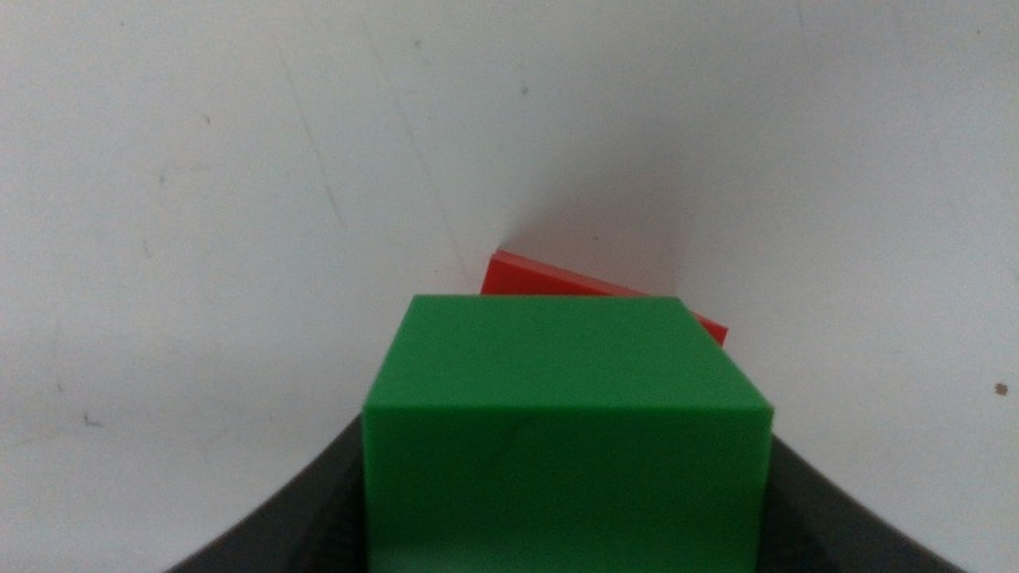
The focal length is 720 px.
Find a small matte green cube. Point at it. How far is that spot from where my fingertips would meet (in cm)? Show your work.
Where the fingertips would meet: pixel (543, 484), depth ~ 11.9 cm
Small matte green cube: pixel (567, 420), depth ~ 9.2 cm
Ahead = object depth - fingertip depth = 9.2 - 11.9 = -2.7 cm
Right of the fingertips ~ 0.1 cm
Down from the fingertips ~ -1.5 cm
Straight-line distance = sqrt(ahead**2 + right**2 + down**2) = sqrt((-2.7)**2 + 0.1**2 + (-1.5)**2) = 3.1 cm
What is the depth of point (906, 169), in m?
0.185
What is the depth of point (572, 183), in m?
0.184
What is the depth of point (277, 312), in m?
0.185
